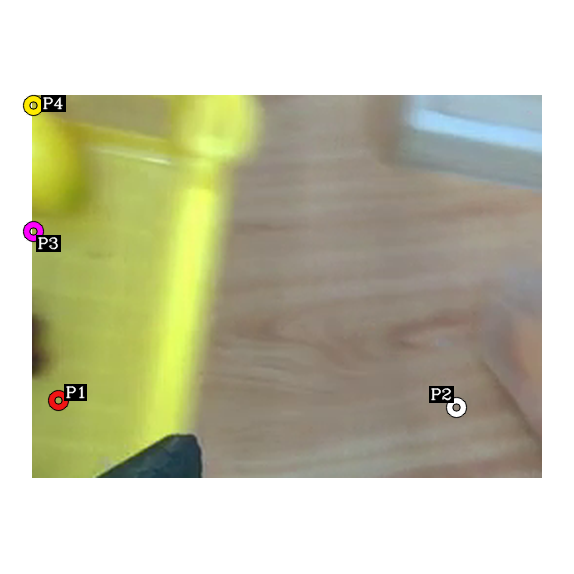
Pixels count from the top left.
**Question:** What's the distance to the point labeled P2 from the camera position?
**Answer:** approximately 482 millimetres

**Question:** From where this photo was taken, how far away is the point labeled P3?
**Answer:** approximately 481 millimetres

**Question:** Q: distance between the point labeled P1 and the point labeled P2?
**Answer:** approximately 241 millimetres

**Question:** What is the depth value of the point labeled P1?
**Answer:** approximately 450 millimetres

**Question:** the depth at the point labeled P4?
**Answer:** approximately 456 millimetres

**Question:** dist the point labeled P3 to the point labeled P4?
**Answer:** approximately 73 millimetres

